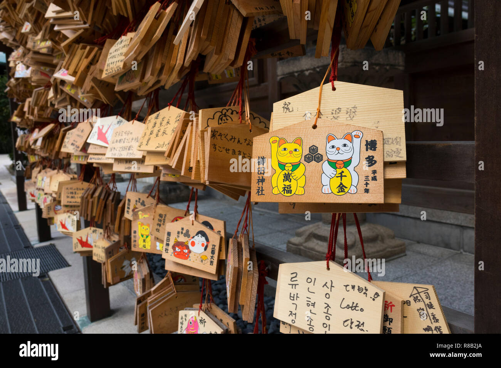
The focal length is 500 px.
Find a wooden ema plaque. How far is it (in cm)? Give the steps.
Position in the image: (318, 165)
Edge pixels: (252, 170), (382, 163)
Size in the image = sqrt((382 - 252)^2 + (170 - 163)^2) = 130 px
Physical size ≈ 13.1 cm
Depth = focal length * physical size / size in the image = 500 * 13.1 / 130 = 50.4 cm
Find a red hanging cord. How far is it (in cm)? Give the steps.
Position in the image: (243, 77)
Edge pixels: (240, 121), (253, 38)
Size in the image = sqrt((253 - 240)^2 + (121 - 38)^2) = 84 px
Physical size ≈ 11.3 cm
Depth = focal length * physical size / size in the image = 500 * 11.3 / 84 = 67.3 cm
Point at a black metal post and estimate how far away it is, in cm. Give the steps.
Position in the image: (94, 277)
Edge pixels: (87, 164), (98, 319)
Size in the image = sqrt((98 - 87)^2 + (319 - 164)^2) = 155 px
Physical size ≈ 44.7 cm
Depth = focal length * physical size / size in the image = 500 * 44.7 / 155 = 144.2 cm
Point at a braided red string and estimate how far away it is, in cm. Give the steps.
Position in the image: (261, 299)
Edge pixels: (261, 332), (262, 260)
Size in the image = sqrt((262 - 261)^2 + (332 - 260)^2) = 72 px
Physical size ≈ 10.5 cm
Depth = focal length * physical size / size in the image = 500 * 10.5 / 72 = 72.9 cm
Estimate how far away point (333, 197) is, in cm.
49.1
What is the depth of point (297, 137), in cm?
50.8
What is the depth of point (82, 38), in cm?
102.1
